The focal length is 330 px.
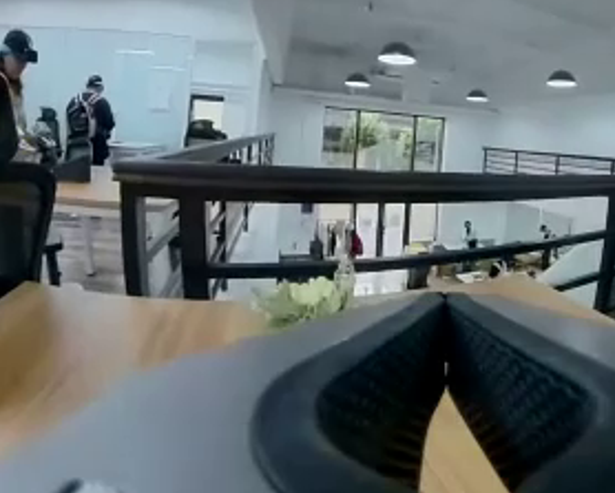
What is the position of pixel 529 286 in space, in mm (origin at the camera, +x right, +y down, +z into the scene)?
(533, 134, 735)

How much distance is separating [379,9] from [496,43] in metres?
2.842

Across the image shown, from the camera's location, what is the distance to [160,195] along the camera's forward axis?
2.641 feet

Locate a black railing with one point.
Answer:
(410, 177)

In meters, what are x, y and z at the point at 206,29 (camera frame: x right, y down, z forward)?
(-1.823, -3.175, 4.790)

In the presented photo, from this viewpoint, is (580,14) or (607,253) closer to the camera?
(607,253)

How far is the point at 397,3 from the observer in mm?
4627

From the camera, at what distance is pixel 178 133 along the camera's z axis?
5.132 meters

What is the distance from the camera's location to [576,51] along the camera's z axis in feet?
15.589

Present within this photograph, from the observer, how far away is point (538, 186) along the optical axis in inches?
32.86

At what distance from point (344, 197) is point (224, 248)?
1.579 meters

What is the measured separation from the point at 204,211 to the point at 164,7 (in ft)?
18.055

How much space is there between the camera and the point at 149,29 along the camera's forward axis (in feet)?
15.337

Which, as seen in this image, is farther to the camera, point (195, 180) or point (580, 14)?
point (580, 14)

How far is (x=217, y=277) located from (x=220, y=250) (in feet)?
4.499

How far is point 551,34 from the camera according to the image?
4.406 m

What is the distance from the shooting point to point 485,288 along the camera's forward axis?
765 millimetres
